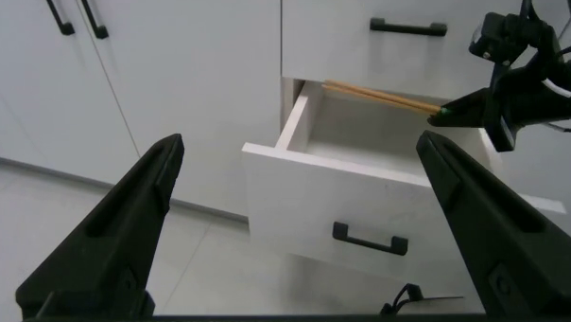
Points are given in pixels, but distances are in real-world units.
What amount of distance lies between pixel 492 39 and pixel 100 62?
25.87 inches

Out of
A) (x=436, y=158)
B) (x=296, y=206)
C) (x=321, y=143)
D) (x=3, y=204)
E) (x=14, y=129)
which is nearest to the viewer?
(x=436, y=158)

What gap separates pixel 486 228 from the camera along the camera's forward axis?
0.090 meters

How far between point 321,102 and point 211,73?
28.1cm

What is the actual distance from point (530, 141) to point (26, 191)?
52.31 inches

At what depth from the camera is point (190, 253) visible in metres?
0.846

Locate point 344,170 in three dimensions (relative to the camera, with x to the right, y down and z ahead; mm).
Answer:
(71, 12, 376)

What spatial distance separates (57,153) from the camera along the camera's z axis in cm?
86.7

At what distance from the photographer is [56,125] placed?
787 millimetres

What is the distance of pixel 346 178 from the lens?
38.2 cm

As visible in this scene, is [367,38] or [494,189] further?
[367,38]

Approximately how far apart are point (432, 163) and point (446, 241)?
336 mm

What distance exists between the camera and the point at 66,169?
2.954 ft

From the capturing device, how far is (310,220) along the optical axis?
1.478ft

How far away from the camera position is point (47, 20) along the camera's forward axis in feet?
1.938

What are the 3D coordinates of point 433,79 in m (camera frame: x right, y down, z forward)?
(0.225, -0.124, 0.478)

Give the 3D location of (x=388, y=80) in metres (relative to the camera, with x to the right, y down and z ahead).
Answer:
(0.162, -0.128, 0.496)

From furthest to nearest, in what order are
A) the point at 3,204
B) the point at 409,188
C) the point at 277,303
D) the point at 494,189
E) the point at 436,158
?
the point at 3,204 → the point at 277,303 → the point at 409,188 → the point at 436,158 → the point at 494,189

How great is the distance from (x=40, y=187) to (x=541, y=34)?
4.180ft

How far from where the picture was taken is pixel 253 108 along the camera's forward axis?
59.5 cm

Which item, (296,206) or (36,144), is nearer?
(296,206)

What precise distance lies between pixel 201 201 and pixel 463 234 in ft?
2.549

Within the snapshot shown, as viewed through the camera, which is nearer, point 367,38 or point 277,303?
point 367,38
